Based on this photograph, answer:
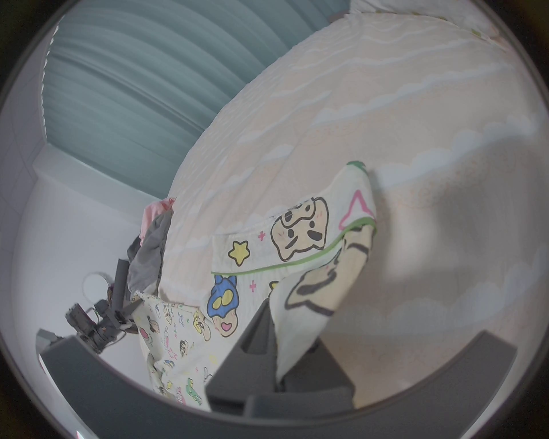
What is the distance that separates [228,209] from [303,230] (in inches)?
4.03

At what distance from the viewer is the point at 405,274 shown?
0.158ft

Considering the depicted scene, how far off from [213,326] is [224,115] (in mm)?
760

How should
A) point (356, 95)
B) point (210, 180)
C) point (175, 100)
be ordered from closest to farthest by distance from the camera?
point (356, 95) → point (210, 180) → point (175, 100)

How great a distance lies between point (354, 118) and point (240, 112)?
40.5cm

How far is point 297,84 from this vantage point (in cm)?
18.6

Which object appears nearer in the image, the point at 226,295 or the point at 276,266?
the point at 276,266

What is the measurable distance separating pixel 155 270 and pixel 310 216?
500 mm

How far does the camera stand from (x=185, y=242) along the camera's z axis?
0.854 feet

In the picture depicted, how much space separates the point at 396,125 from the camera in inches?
2.75

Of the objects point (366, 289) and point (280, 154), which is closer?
point (366, 289)

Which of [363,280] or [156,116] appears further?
[156,116]

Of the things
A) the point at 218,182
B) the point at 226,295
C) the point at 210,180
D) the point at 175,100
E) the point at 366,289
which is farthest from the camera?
the point at 175,100

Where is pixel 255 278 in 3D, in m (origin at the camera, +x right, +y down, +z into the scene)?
(-0.016, 0.052, 0.125)

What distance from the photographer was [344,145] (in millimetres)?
94

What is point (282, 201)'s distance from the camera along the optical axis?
0.117 metres

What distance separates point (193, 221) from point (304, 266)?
0.238 metres

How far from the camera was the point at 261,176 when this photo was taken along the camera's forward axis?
150mm

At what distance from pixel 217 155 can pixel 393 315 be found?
15.33 inches

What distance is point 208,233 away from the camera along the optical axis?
19.3cm

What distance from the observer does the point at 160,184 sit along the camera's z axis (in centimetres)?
180.1

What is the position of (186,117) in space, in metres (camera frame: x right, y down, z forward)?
(-0.769, -0.892, 1.017)

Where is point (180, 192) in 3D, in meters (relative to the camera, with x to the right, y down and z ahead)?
(-0.404, -0.116, 0.567)
